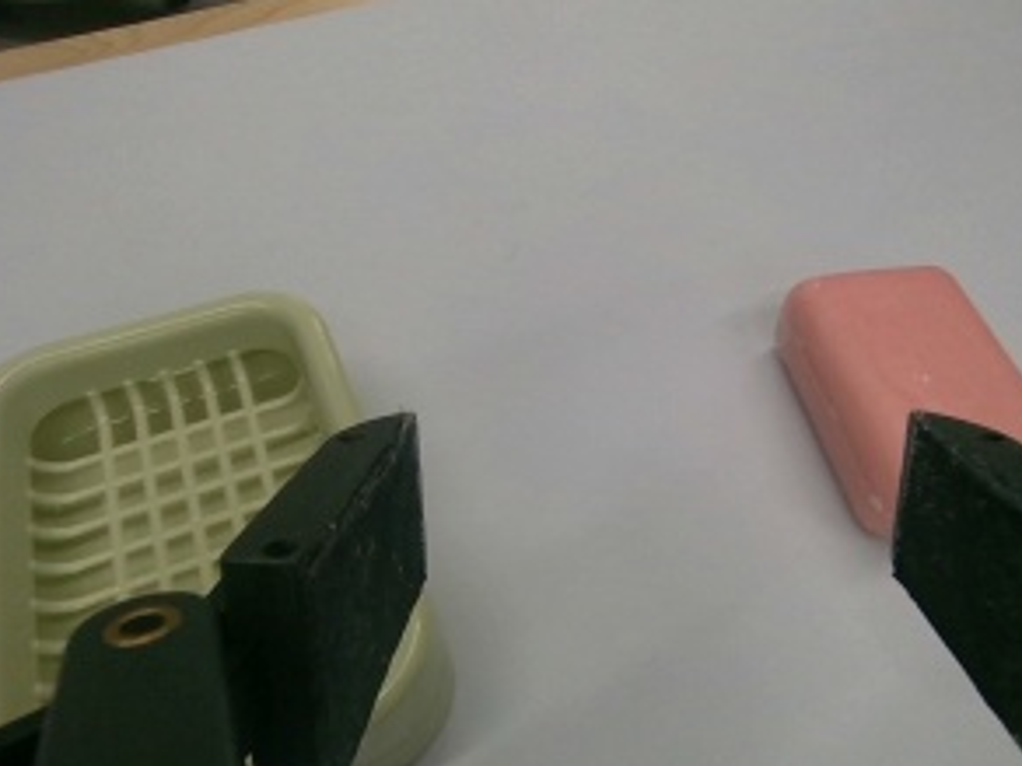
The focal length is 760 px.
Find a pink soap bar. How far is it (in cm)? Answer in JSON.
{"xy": [887, 344], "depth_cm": 20.3}
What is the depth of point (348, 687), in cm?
7.5
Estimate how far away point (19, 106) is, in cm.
30.1
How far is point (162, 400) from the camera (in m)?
0.196
